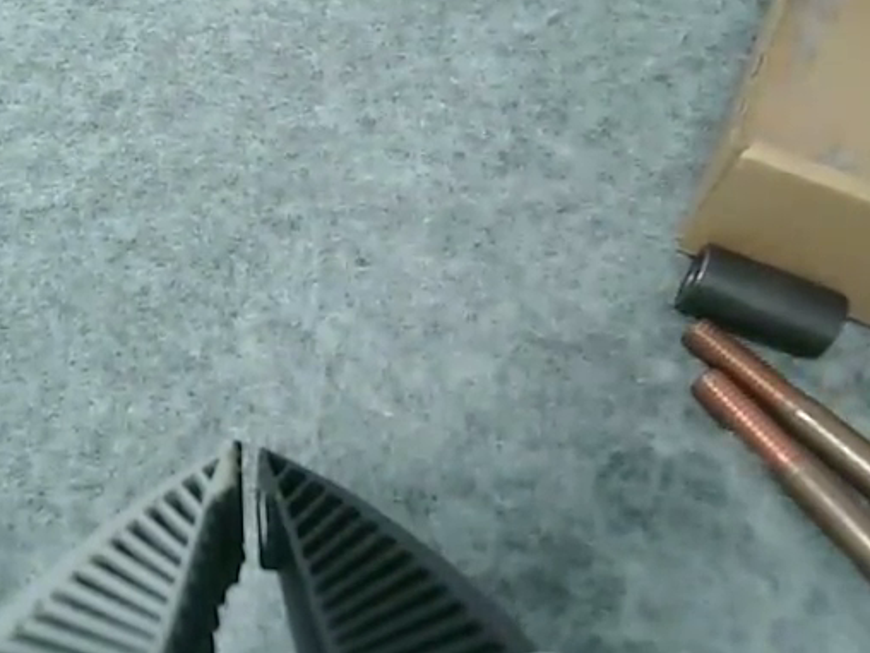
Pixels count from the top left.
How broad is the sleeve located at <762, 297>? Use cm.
1.8 cm.
